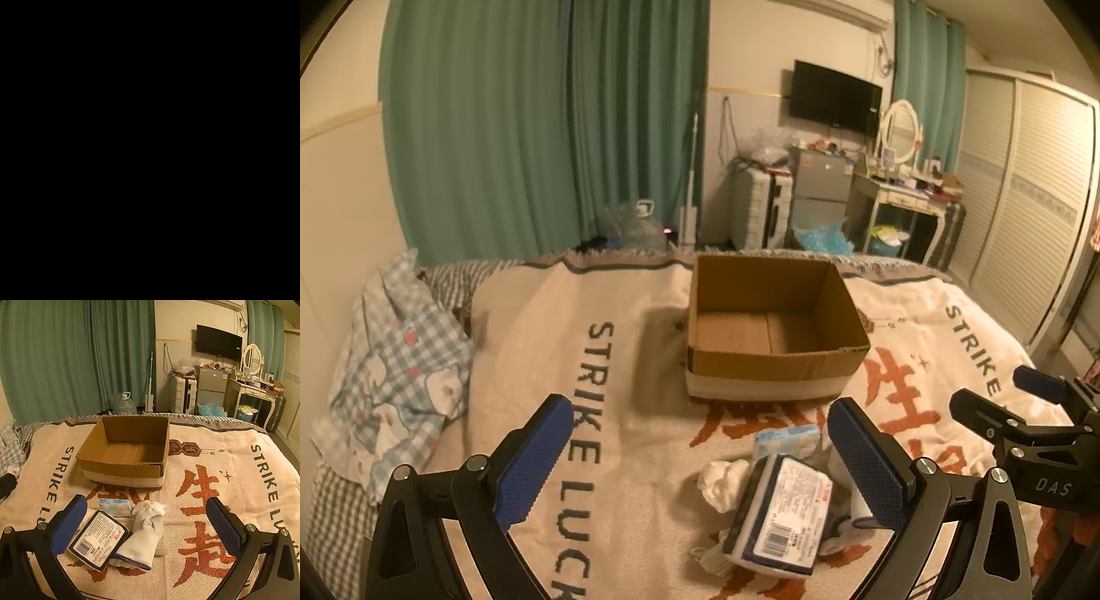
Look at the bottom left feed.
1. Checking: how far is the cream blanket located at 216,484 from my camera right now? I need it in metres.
0.372
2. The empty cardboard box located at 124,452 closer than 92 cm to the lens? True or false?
true
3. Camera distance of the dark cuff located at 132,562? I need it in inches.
6.9
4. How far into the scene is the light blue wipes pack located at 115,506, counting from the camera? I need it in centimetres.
29.2
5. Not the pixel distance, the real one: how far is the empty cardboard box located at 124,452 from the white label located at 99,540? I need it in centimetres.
30.1
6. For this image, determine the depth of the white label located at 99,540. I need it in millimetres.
221
